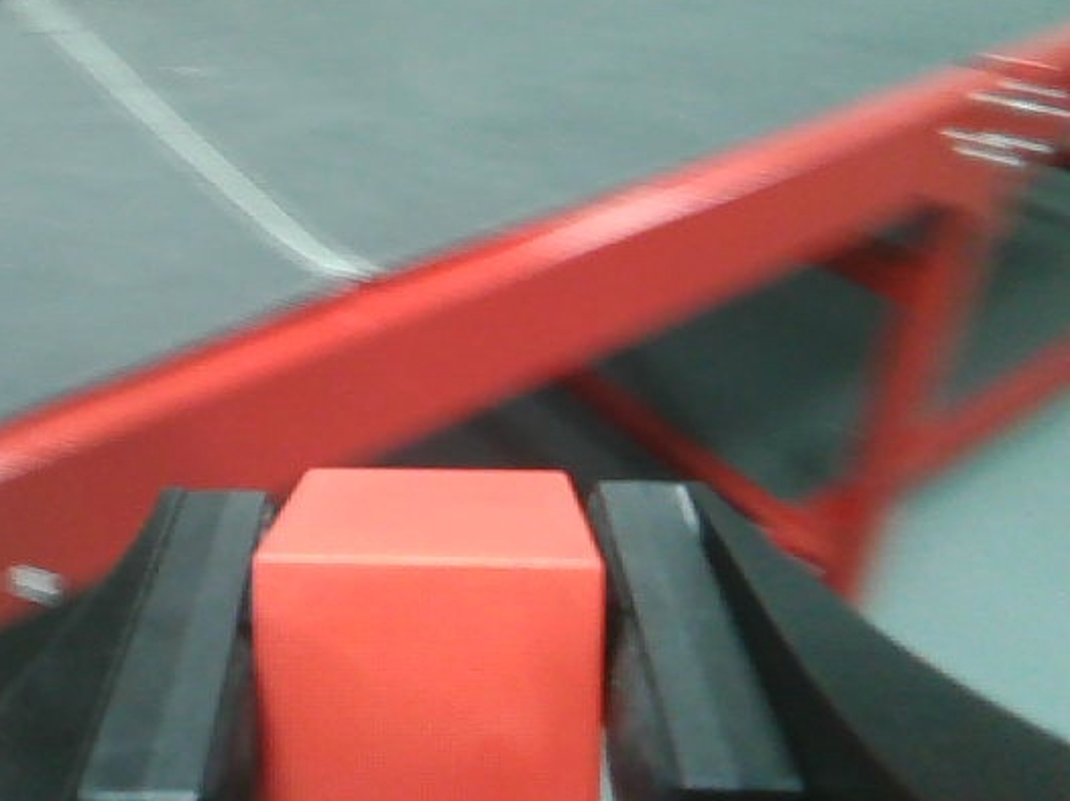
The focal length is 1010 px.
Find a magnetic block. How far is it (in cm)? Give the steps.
Position in the image: (430, 602)
Opposite edges: (255, 635), (601, 635)
Size in the image = 601 - 255 = 346 px
True size ≈ 3.2 cm
Depth = focal length · true size / size in the image = 1010 · 3.2 / 346 = 9.3 cm
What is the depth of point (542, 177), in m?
0.707
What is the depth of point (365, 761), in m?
0.098
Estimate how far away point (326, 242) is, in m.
0.645
